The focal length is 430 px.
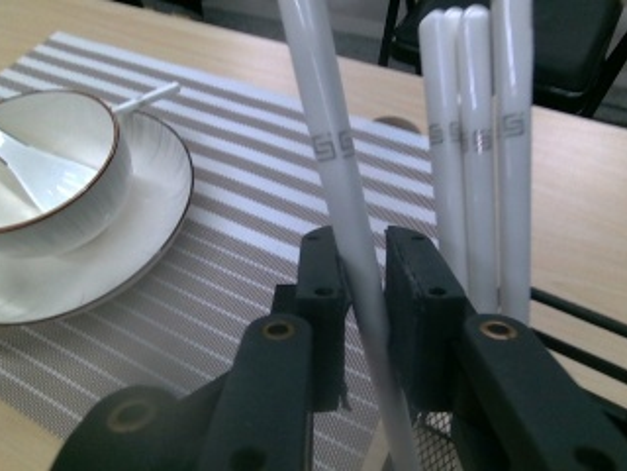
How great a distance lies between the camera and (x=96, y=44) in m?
0.45

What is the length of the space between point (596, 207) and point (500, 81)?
26.0cm

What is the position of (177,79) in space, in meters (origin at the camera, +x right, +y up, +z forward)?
(-0.129, 0.149, 0.407)

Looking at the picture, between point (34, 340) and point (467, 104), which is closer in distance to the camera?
point (467, 104)

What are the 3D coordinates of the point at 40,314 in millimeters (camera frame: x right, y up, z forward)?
(-160, -47, 252)

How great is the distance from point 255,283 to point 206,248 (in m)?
0.05

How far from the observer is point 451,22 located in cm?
10.6

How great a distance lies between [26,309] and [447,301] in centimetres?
28.0

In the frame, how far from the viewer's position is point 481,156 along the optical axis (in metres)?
0.11

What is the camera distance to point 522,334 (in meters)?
0.07

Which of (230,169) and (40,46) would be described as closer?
(230,169)

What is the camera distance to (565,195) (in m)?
0.31

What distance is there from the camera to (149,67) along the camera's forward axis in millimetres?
419

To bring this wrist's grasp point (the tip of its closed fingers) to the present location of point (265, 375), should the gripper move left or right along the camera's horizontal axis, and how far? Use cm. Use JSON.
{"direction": "left", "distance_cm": 1.8}

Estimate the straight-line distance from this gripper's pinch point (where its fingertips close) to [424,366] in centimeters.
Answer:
4.0

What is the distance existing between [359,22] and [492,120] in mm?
1715

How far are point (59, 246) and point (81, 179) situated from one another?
5.7cm

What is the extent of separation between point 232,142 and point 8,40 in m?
0.31

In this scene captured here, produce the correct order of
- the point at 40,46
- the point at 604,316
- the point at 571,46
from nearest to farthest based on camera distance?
the point at 604,316, the point at 40,46, the point at 571,46

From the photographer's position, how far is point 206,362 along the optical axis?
254mm

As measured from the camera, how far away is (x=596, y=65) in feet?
2.46

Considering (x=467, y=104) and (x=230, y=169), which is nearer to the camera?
(x=467, y=104)

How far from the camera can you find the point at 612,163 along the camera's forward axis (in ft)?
1.06

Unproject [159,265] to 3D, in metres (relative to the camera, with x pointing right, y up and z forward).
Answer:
(-0.105, -0.021, 0.293)

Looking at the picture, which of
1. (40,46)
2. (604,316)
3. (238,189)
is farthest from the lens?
(40,46)

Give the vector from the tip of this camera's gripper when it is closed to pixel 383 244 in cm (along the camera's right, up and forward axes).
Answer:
(3.6, 0.0, 18.0)

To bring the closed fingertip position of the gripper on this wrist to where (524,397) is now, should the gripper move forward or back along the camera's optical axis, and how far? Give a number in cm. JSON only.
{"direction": "back", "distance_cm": 5.7}
